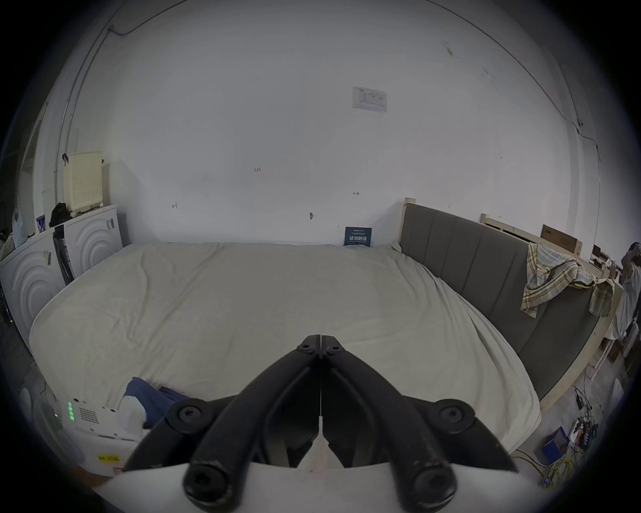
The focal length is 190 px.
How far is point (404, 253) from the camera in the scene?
1.055 metres

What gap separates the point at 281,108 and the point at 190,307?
1.143m

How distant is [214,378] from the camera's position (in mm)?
313

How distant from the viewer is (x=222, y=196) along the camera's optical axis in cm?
106.7

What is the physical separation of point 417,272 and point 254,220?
0.976 m

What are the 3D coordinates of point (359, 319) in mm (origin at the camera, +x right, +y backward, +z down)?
(114, -524, 183)

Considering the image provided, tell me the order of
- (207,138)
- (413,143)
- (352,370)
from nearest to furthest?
(352,370)
(207,138)
(413,143)

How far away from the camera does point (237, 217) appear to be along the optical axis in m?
1.126

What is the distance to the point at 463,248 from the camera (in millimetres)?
574

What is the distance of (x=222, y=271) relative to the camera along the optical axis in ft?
2.457

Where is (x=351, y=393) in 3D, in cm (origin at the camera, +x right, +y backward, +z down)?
(1.2, -6.1, 5.4)

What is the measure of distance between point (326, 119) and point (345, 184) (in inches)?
16.89

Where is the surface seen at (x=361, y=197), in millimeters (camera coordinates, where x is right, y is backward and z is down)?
(259, -1139, -371)

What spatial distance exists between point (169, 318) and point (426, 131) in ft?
5.479

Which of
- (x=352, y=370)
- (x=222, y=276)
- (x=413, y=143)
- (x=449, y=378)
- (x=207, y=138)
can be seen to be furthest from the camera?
(x=413, y=143)

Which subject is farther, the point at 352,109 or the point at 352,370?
the point at 352,109

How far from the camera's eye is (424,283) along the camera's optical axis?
68.3 centimetres

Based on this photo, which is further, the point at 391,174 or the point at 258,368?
the point at 391,174

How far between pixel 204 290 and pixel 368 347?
22.69 inches

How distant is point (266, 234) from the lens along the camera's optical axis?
3.882ft

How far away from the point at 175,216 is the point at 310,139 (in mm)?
1070

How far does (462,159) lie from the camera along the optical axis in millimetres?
1050

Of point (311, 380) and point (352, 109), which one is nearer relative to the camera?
point (311, 380)
